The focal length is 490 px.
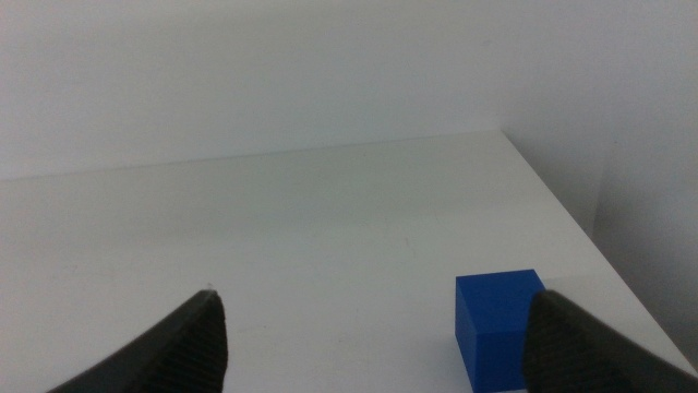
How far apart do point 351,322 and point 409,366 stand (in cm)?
5.7

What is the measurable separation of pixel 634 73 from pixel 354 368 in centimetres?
48.5

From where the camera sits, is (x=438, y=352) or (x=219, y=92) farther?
(x=219, y=92)

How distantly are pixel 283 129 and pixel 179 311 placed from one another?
53.5 centimetres

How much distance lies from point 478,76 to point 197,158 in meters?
0.368

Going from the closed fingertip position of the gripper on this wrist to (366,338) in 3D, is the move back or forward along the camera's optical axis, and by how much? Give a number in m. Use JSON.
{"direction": "forward", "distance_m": 0.223}

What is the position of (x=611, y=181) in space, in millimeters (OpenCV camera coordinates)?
(348, -22, 639)

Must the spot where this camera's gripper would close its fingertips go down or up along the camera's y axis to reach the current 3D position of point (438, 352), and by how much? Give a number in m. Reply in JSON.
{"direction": "down", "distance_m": 0.069}

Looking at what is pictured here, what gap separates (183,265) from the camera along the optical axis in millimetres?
442

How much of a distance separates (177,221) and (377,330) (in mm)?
266

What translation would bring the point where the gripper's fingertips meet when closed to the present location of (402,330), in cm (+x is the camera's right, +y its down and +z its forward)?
(3.6, 6.0, 22.7)

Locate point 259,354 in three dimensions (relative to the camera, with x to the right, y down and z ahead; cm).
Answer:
(-5.7, 10.7, 34.0)

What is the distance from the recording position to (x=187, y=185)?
587mm

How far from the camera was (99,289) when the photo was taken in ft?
1.384

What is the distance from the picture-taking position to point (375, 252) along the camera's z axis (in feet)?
1.411

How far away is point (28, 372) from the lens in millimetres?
345

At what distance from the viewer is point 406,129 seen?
629 mm

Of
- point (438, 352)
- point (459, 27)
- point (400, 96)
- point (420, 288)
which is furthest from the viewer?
point (400, 96)

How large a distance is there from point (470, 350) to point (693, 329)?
36.9cm

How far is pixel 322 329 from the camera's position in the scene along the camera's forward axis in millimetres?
355

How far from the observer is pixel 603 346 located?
88 millimetres

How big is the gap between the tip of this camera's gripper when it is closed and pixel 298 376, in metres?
0.220

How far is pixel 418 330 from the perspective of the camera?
34.5 cm

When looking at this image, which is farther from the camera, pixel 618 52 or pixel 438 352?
pixel 618 52

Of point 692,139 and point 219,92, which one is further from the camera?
point 219,92

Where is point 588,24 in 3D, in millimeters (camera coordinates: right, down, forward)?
(285, -201, 572)

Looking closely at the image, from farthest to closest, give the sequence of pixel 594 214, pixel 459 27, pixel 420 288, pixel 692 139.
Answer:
pixel 594 214
pixel 459 27
pixel 692 139
pixel 420 288
